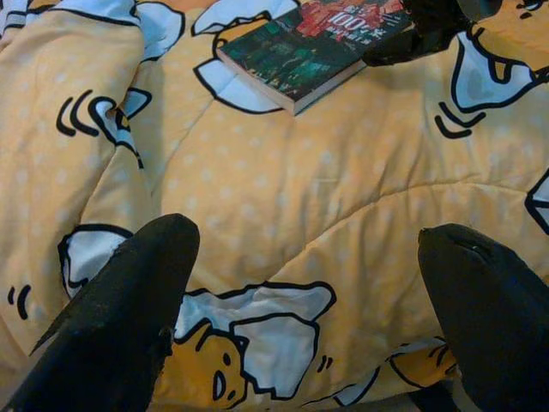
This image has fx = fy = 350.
Distance from the book @ <309, 47> to the spot at pixel <524, 193>? Roughly is fine. -> Roughly 25 centimeters
what is distance of the spot at pixel <323, 87> to the camera
Roughly is fine. -> Roughly 34 centimeters
Is the spot at pixel <161, 51> less than 70 centimeters from the camera? True or false? -> True
At what distance from the camera does the book @ <309, 47> appear? Roughly is fine. -> Roughly 38 centimeters
What depth does the camera see the duvet @ <300, 172> at? Roughly is fine. -> Roughly 29 centimeters
From where this photo was taken, how far away is the spot at pixel <206, 21>? Roughly is fine. -> Roughly 45 centimeters
